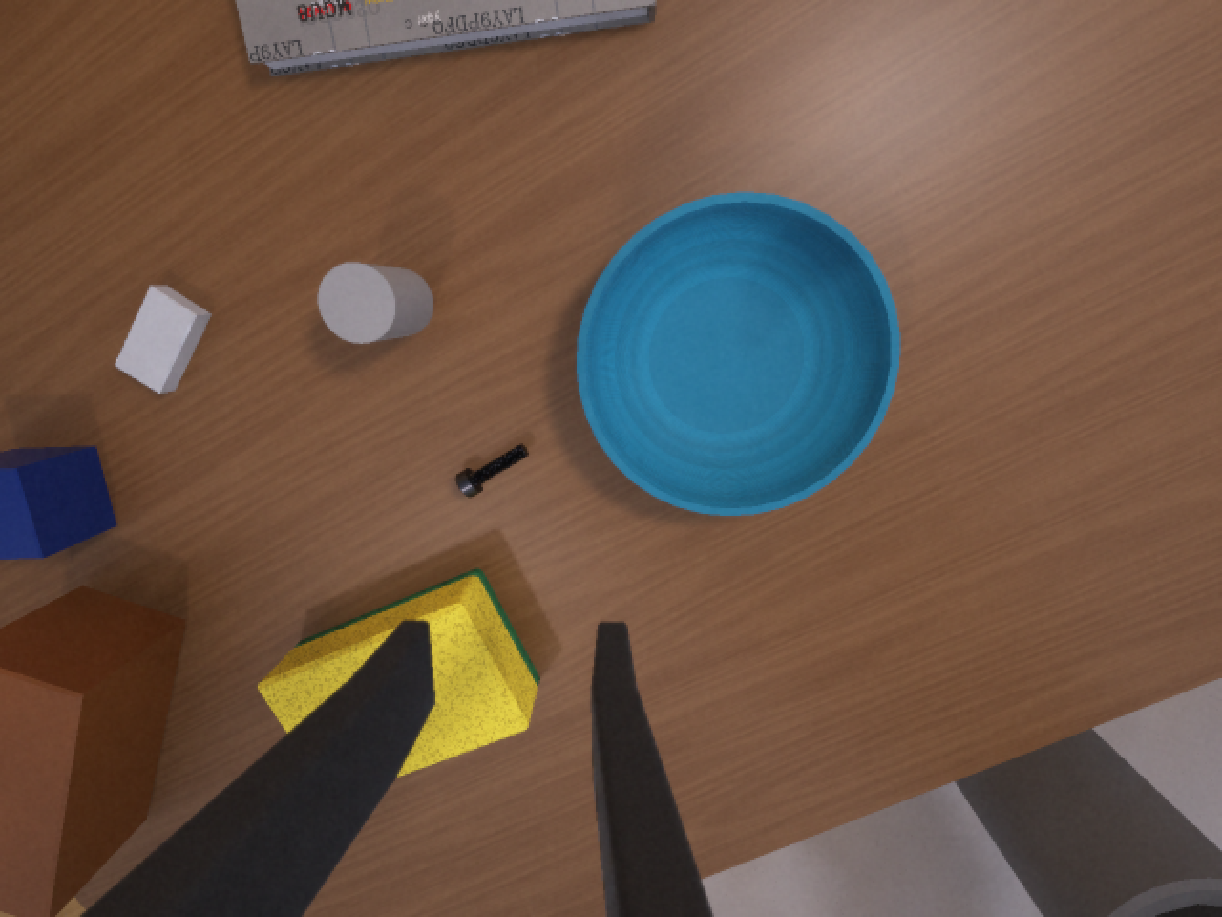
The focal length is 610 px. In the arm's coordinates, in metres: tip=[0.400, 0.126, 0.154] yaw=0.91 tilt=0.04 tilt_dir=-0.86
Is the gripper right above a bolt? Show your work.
Bolt: pixel (489, 470)
Going straight down, the gripper lands at: (568, 502)
Error right in the image ≈ -0.030 m
Error up in the image ≈ 0.016 m
Image right, in the arm's axes = (cos(yaw), sin(yaw)) = (cos(0.91), sin(0.91)) = (0.614, 0.790)
Image up, in the arm's axes = (-sin(yaw), cos(yaw)) = (-0.790, 0.614)
Move = error right × image right + error up × image up = -0.030 × (0.614, 0.790) + 0.016 × (-0.790, 0.614) = (-0.031, -0.014) m
Goal = tip + move = (0.400, 0.126) + (-0.031, -0.014) = (0.369, 0.112) m
Distance to move = √((-0.031)² + (-0.014)²) = 0.034 m
Lined up (within 0.02 m)? 0.034 ≥ 0.02, so no
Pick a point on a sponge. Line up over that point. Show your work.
Sponge: pixel (464, 658)
Going straight down, the gripper lands at: (568, 502)
Error right in the image ≈ -0.038 m
Error up in the image ≈ -0.052 m
Image right, in the arm's axes = (cos(yaw), sin(yaw)) = (cos(0.91), sin(0.91)) = (0.614, 0.790)
Image up, in the arm's axes = (-sin(yaw), cos(yaw)) = (-0.790, 0.614)
Move = error right × image right + error up × image up = -0.038 × (0.614, 0.790) + (-0.052) × (-0.790, 0.614) = (0.018, -0.062) m
Goal = tip + move = (0.400, 0.126) + (0.018, -0.062) = (0.418, 0.064) m
Distance to move = √(0.018² + (-0.062)²) = 0.065 m
Lined up before the move (within 0.02 m)? 0.065 ≥ 0.02, so no
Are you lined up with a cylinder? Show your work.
Cylinder: pixel (375, 302)
Going straight down, the gripper lands at: (568, 502)
Error right in the image ≈ -0.057 m
Error up in the image ≈ 0.081 m
Image right, in the arm's axes = (cos(yaw), sin(yaw)) = (cos(0.91), sin(0.91)) = (0.614, 0.790)
Image up, in the arm's axes = (-sin(yaw), cos(yaw)) = (-0.790, 0.614)
Move = error right × image right + error up × image up = -0.057 × (0.614, 0.790) + 0.081 × (-0.790, 0.614) = (-0.099, 0.005) m
Goal = tip + move = (0.400, 0.126) + (-0.099, 0.005) = (0.301, 0.131) m
Distance to move = √((-0.099)² + 0.005²) = 0.099 m
Lined up (within 0.02 m)? 0.099 ≥ 0.02, so no
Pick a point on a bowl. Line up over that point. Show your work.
Bowl: pixel (737, 354)
Going straight down, the gripper lands at: (568, 502)
Error right in the image ≈ 0.068 m
Error up in the image ≈ 0.061 m
Image right, in the arm's axes = (cos(yaw), sin(yaw)) = (cos(0.91), sin(0.91)) = (0.614, 0.790)
Image up, in the arm's axes = (-sin(yaw), cos(yaw)) = (-0.790, 0.614)
Move = error right × image right + error up × image up = 0.068 × (0.614, 0.790) + 0.061 × (-0.790, 0.614) = (-0.006, 0.091) m
Goal = tip + move = (0.400, 0.126) + (-0.006, 0.091) = (0.394, 0.217) m
Distance to move = √((-0.006)² + 0.091²) = 0.091 m
Lined up before the move (within 0.02 m)? 0.091 ≥ 0.02, so no
